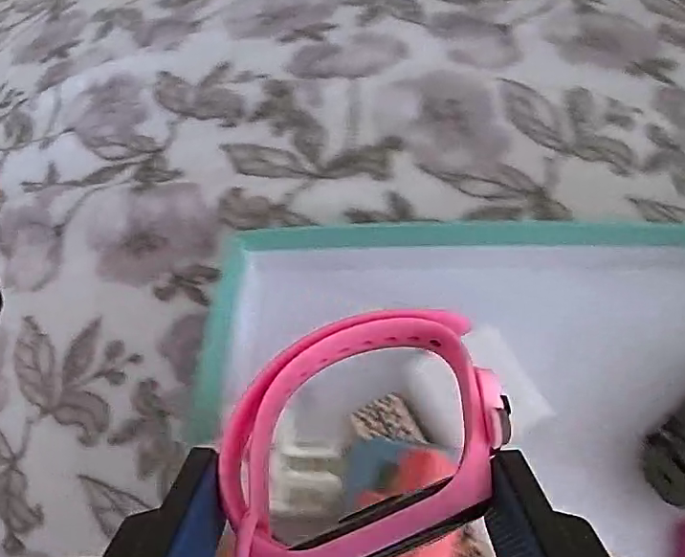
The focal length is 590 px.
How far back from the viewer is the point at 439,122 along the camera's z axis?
0.996 ft

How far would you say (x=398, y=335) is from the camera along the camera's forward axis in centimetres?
12.6

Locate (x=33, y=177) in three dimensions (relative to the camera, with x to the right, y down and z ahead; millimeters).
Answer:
(-196, -66, 335)

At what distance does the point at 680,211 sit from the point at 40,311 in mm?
335

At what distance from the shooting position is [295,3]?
0.381 metres

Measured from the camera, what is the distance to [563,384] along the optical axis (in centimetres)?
22.4

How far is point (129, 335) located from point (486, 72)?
0.791 ft

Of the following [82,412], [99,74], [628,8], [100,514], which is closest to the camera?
[100,514]

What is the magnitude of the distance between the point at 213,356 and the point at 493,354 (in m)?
0.108

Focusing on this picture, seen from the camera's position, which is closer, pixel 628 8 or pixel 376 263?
pixel 376 263

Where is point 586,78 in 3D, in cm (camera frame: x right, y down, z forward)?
(14.0, -11.7, 30.6)

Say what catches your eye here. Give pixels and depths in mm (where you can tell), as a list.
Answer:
- teal box (541, 235): 233 mm
- pink wristband watch (367, 435)

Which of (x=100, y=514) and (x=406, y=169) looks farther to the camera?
(x=406, y=169)

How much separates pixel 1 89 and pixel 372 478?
42.5 centimetres

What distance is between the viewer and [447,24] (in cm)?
34.5

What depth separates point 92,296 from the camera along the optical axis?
0.941 feet

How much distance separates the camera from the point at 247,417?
0.386 ft

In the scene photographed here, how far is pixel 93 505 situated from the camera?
0.231 metres
